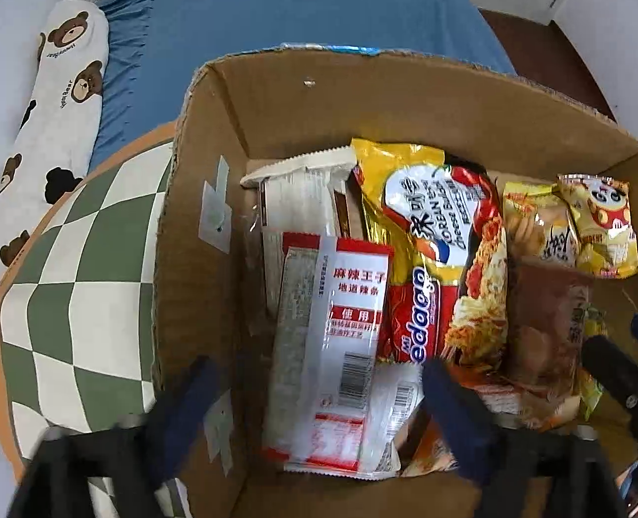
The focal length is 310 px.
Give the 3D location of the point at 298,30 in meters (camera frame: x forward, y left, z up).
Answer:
(0.641, 0.052, 0.609)

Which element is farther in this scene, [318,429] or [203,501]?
[318,429]

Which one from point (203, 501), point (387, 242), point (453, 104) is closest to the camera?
point (203, 501)

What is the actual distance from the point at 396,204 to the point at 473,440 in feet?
0.484

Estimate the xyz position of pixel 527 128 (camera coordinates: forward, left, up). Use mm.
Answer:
(156, -140, 90)

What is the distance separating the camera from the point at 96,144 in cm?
64.1

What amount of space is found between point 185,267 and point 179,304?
0.017 metres

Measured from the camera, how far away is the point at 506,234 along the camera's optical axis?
0.186m

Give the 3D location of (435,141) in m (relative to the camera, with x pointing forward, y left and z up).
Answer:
(0.188, -0.080, 0.082)

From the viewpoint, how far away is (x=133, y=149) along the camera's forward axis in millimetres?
277

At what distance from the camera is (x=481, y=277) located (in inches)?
6.80

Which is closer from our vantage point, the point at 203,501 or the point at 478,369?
the point at 203,501

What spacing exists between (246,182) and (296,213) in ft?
0.171

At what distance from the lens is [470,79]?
0.414ft

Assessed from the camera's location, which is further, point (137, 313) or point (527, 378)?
point (137, 313)

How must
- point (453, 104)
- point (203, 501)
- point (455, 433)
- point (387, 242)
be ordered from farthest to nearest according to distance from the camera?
point (387, 242), point (453, 104), point (203, 501), point (455, 433)

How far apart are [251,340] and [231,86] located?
0.158 m

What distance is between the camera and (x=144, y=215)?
0.714 feet

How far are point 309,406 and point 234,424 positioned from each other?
55mm

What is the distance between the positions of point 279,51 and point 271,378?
0.167 m

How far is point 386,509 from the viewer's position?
138mm

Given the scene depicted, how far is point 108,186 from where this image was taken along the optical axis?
253 millimetres

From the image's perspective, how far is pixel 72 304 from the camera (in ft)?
0.651
